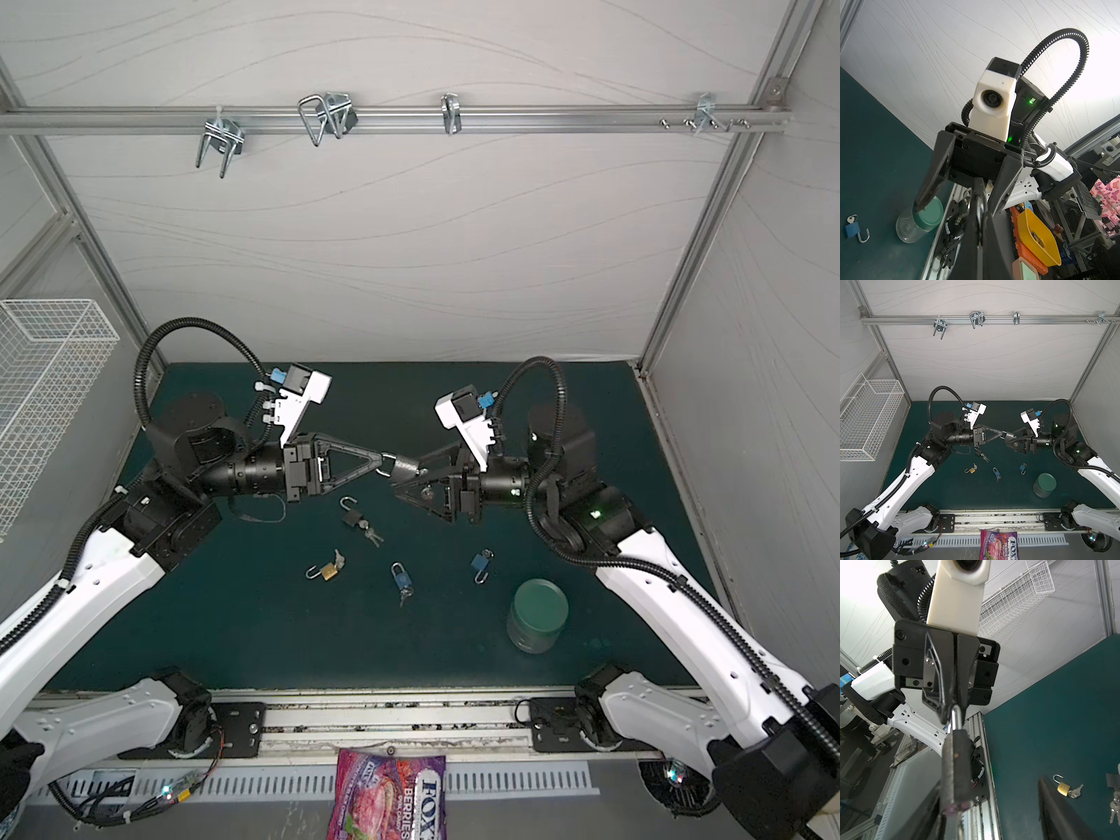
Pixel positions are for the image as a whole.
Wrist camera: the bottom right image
What move do the gripper fingers need, in their own frame, to reach the grey padlock seen at (955, 766)? Answer in a sentence. To touch the grey padlock seen at (955, 766), the robot must shift its gripper 0.6 inches left, 1.3 inches up and 0.6 inches back.
